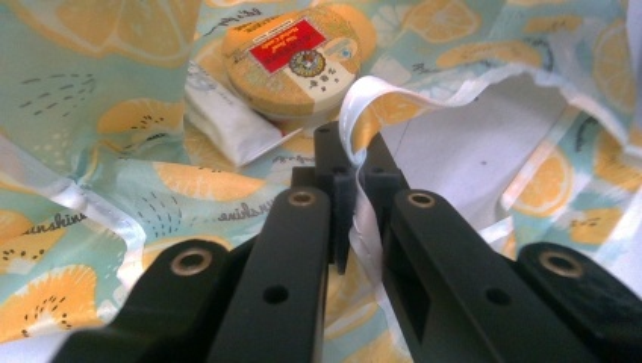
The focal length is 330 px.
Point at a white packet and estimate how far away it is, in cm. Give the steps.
Pixel: (227, 126)
Edges: (212, 141), (241, 100)
Span in pixels = √((241 − 212)² + (141 − 100)²) = 50 px
Real span ≈ 2.8 cm
Depth = focal length × real span ÷ span in pixels = 330 × 2.8 ÷ 50 = 18.5 cm
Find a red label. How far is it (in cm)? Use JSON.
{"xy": [283, 46], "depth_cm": 18.7}
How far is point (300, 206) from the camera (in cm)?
7.8
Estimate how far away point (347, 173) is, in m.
0.090
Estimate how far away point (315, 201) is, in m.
0.080
